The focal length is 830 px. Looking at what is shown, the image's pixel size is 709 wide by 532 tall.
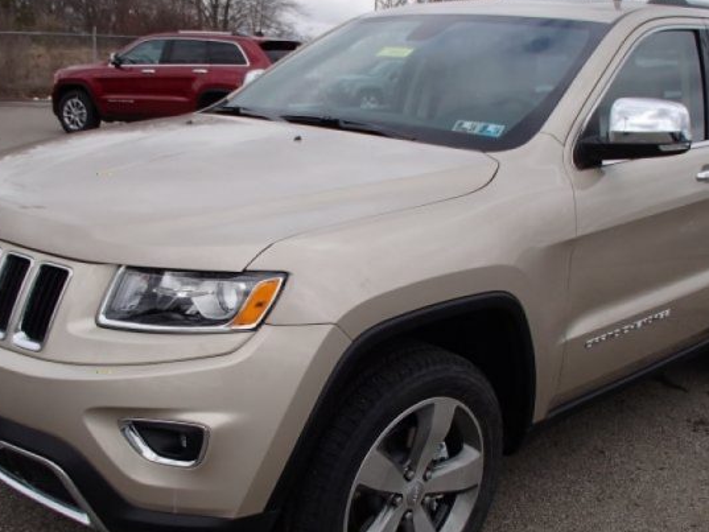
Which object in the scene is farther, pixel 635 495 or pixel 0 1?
pixel 0 1

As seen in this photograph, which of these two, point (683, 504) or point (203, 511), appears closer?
point (203, 511)

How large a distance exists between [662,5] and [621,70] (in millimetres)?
700

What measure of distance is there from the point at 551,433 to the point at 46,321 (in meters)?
2.42

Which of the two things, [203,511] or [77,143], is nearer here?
[203,511]

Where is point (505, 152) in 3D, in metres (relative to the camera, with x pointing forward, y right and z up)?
(2.66, 0.48, 0.36)

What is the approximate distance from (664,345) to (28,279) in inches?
94.5

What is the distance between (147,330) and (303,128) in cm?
134

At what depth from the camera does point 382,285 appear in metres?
2.09

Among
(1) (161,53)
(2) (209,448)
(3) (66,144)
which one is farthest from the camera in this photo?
(1) (161,53)

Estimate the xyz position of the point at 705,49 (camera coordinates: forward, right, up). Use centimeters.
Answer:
(357, 150, 93)

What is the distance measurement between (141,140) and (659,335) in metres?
2.08

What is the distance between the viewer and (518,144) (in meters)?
2.70

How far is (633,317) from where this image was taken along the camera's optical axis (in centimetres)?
300

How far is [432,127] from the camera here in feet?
9.62

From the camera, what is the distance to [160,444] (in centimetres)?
191

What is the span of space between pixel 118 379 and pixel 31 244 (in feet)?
1.53

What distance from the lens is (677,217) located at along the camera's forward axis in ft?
10.3

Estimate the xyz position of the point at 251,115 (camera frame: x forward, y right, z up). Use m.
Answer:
(3.40, -0.42, 0.61)

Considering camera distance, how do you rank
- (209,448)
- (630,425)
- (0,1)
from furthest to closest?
(0,1) > (630,425) > (209,448)

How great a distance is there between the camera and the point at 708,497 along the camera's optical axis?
10.5ft

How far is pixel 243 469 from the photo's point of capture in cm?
190

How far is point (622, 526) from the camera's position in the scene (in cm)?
297
